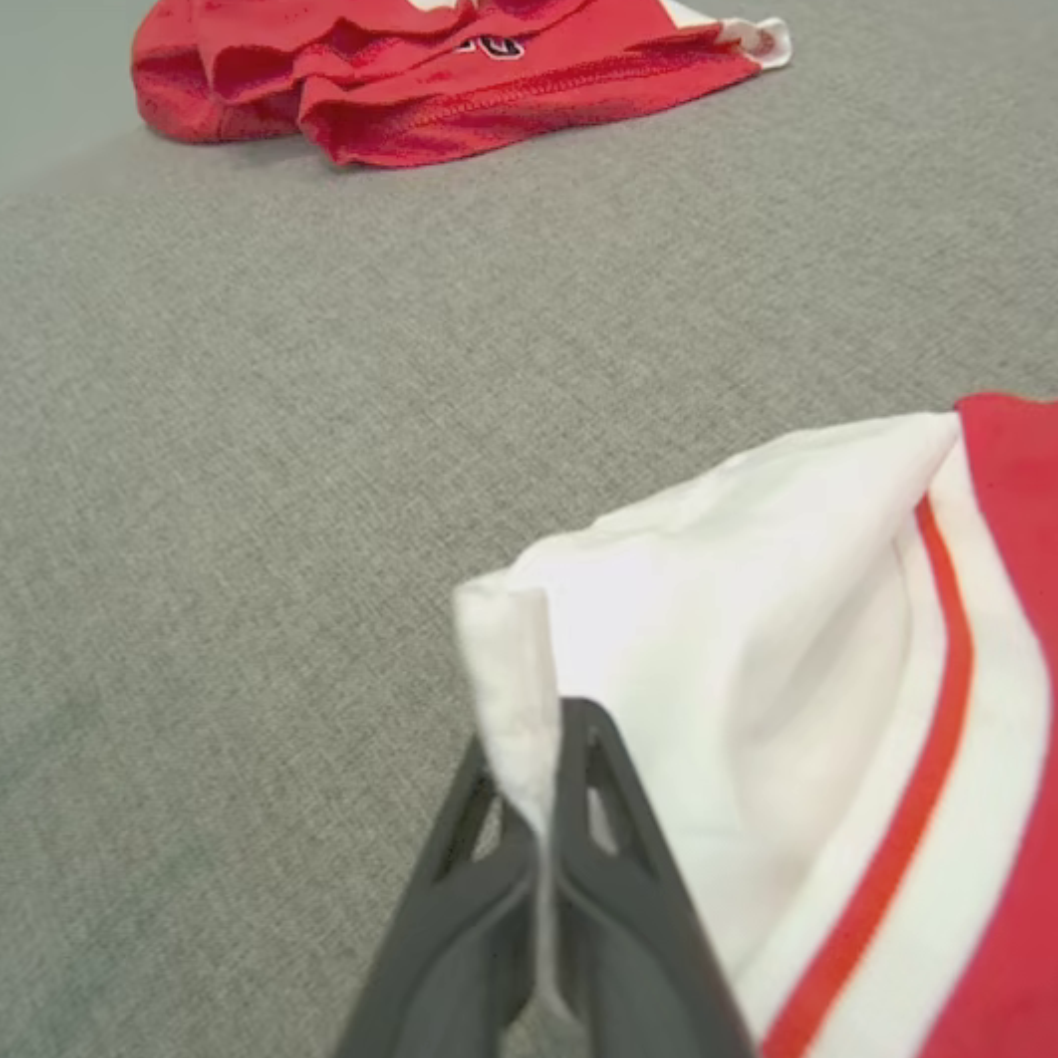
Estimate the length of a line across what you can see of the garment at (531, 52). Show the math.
Physical span ≈ 22.9 cm
Edge pixels: (132, 52), (790, 52)
Span in the image = 790 - 132 = 658 px
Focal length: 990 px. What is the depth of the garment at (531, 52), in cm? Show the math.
Distance from the camera = focal length * physical span / span in the image = 990 * 22.9 / 658 = 34.5 cm
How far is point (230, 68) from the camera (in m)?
0.31
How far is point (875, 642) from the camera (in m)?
0.16
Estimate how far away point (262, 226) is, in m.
0.30
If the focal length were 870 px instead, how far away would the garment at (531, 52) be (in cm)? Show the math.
Distance from the camera = focal length * physical span / span in the image = 870 * 22.9 / 658 = 30.3 cm
